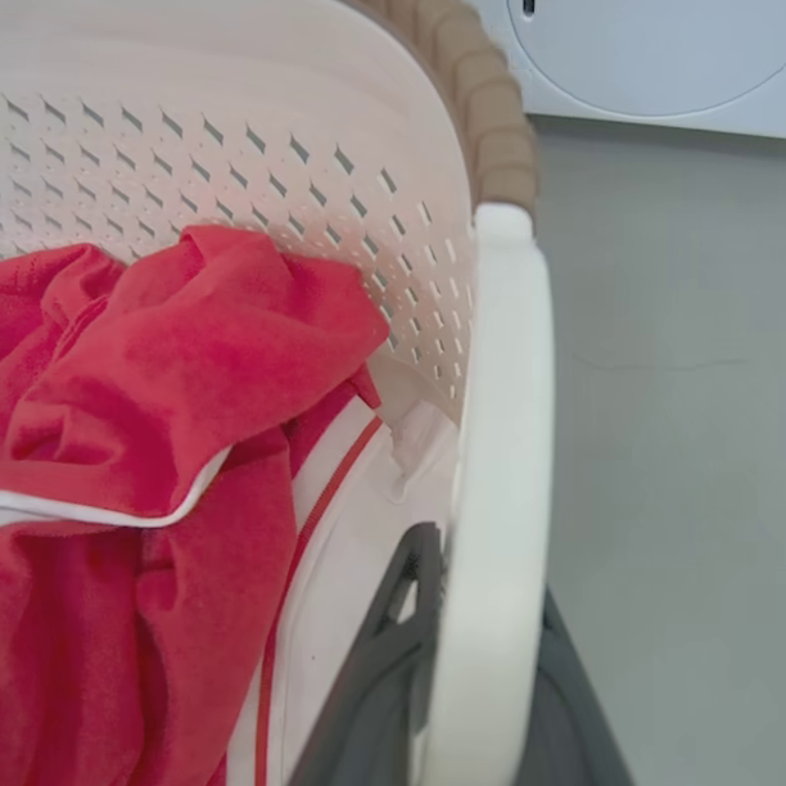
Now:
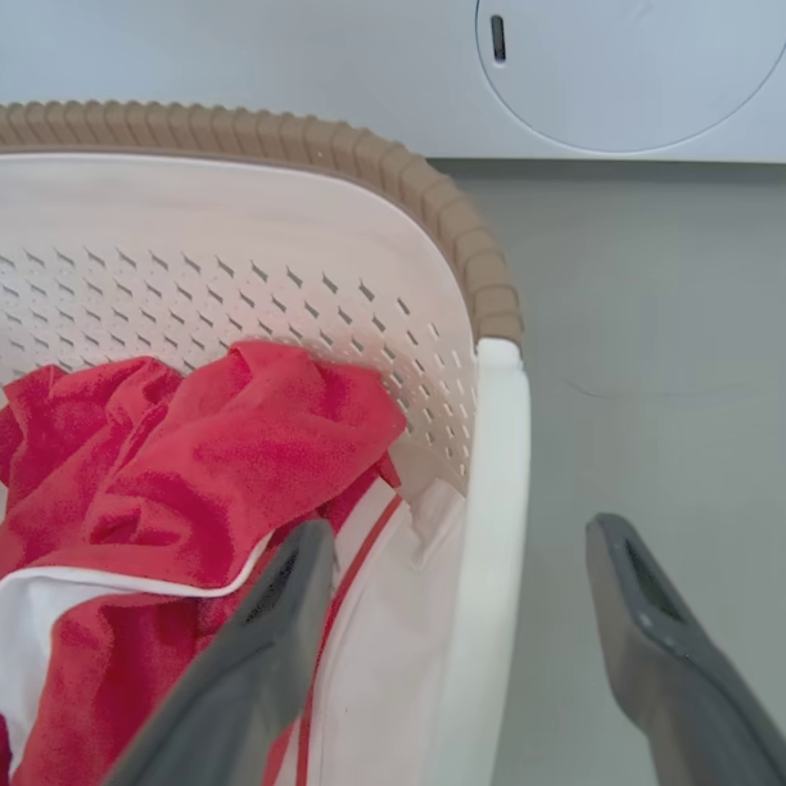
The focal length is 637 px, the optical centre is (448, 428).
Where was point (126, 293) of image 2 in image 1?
[58, 159]
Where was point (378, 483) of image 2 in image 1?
[354, 402]
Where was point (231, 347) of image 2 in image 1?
[183, 232]
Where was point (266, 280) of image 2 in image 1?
[221, 142]
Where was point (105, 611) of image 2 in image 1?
[21, 541]
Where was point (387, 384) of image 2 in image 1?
[368, 286]
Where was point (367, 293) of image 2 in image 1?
[345, 162]
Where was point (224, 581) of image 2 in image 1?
[165, 509]
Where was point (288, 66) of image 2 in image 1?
out of view
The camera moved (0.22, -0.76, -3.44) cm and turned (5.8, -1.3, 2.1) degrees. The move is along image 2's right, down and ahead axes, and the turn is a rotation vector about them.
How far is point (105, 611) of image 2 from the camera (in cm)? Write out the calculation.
Match in image 1: (21, 541)
Lens distortion: small
With the camera's turn undone = (21, 541) rotated by (-5.8, 1.3, -2.1) degrees = (37, 622)
Parallax in x = 37 − 105 = -68 px
Pixels from centre = 37 − 448 = -411 px
Depth = (focal length × move right − pixels from centre × move ahead) ÷ parallax = (637 × 0.22 − (-411) × (-3.44)) ÷ (-68) = (140.14 − 1413.84) ÷ (-68) = -1273.7 ÷ (-68) = 18.7 cm
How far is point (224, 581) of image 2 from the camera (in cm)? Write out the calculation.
Match in image 1: (165, 509)
Lens distortion: small
With the camera's turn undone = (165, 509) rotated by (-5.8, 1.3, -2.1) degrees = (181, 585)
Parallax in x = 181 − 224 = -43 px
Pixels from centre = 181 − 448 = -267 px
Depth = (focal length × move right − pixels from centre × move ahead) ÷ parallax = (637 × 0.22 − (-267) × (-3.44)) ÷ (-43) = (140.14 − 918.48) ÷ (-43) = -778.34 ÷ (-43) = 18.1 cm
